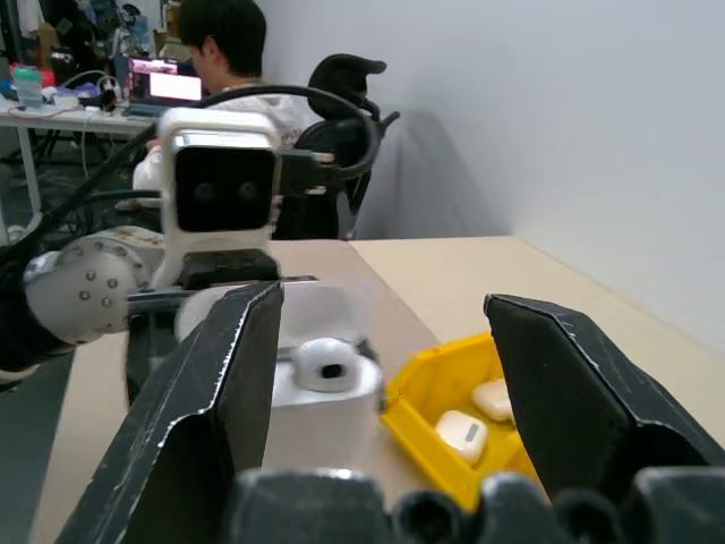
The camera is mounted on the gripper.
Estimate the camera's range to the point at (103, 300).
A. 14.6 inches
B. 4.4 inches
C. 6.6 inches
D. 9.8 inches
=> D
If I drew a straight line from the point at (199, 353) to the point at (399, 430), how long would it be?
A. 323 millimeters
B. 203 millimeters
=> A
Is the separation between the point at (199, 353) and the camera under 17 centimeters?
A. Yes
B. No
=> A
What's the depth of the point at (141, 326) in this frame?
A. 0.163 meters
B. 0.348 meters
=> A
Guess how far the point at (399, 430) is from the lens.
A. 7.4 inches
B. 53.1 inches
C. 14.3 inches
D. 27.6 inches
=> C
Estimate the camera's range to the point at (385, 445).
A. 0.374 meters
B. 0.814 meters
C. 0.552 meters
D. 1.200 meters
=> A
